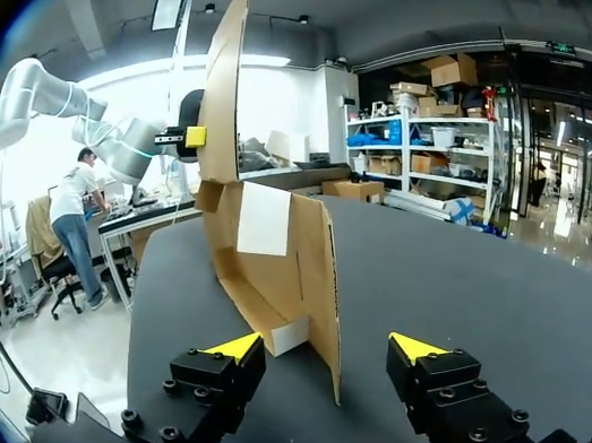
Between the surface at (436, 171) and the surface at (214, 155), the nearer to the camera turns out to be the surface at (214, 155).
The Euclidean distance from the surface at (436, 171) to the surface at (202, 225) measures 280 cm.
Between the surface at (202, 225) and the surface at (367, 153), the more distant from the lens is the surface at (367, 153).
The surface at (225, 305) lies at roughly 28 cm from the camera.
